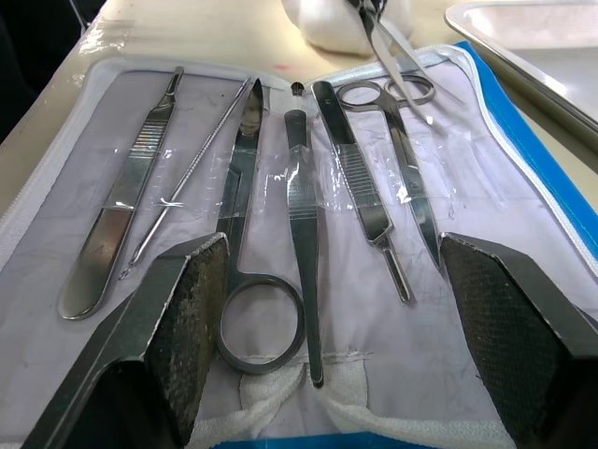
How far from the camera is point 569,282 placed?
97mm

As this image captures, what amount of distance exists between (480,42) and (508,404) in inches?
7.89

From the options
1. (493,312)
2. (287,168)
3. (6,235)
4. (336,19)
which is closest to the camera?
(493,312)

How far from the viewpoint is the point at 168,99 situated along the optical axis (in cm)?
15.4

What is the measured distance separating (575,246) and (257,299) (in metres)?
0.090

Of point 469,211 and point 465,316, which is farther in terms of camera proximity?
point 469,211

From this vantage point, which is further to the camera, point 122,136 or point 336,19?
point 336,19

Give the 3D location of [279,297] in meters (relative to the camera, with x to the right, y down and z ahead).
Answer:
(-0.005, 0.021, 0.099)

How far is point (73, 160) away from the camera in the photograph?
125 millimetres

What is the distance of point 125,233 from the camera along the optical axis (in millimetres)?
106

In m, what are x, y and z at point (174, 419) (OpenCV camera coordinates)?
(-0.021, 0.034, 0.062)

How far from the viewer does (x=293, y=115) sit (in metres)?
0.152

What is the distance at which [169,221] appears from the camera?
0.112 meters

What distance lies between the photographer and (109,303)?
0.092 metres

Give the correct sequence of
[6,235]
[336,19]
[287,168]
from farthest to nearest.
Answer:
[336,19], [287,168], [6,235]

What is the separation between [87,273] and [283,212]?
0.189 ft

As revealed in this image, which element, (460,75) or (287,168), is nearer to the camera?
(287,168)

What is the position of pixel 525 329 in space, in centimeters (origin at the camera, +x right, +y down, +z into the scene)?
(4.1, 2.0, 6.5)

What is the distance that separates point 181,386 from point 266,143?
3.66 inches

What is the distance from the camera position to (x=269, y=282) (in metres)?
0.100

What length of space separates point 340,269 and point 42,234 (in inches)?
3.40

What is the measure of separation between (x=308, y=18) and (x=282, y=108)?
0.085 m

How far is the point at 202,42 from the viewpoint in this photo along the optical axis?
0.210 meters
